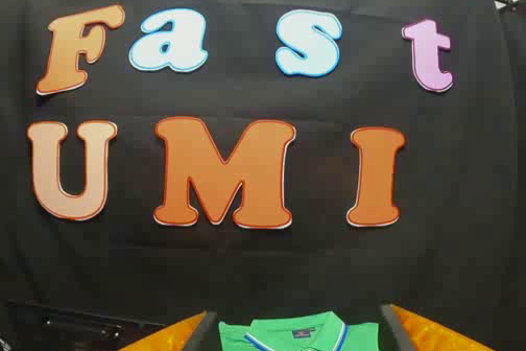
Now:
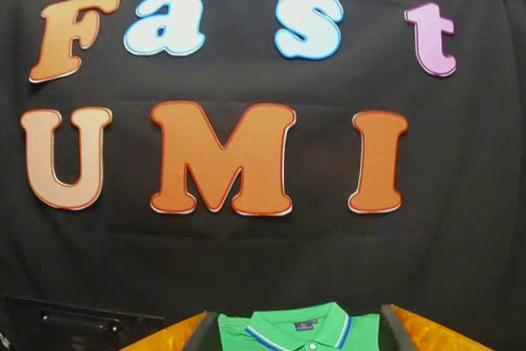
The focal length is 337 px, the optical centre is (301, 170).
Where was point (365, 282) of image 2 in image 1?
[363, 293]
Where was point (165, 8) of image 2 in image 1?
[169, 25]
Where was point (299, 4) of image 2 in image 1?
[298, 22]
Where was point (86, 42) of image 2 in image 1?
[92, 56]
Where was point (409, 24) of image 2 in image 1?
[406, 41]
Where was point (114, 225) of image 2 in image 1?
[117, 235]
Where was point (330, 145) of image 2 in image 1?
[329, 160]
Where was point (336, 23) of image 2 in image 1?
[335, 41]
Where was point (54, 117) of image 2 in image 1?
[60, 129]
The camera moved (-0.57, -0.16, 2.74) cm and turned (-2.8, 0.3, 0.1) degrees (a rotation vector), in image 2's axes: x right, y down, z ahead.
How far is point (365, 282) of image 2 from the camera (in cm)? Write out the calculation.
Same point in image 1: (363, 293)
Lens distortion: too large to triangulate
Depth: about 96.2 cm
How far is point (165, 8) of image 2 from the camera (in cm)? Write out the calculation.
Same point in image 1: (169, 25)
Lens distortion: too large to triangulate
Depth: about 84.5 cm
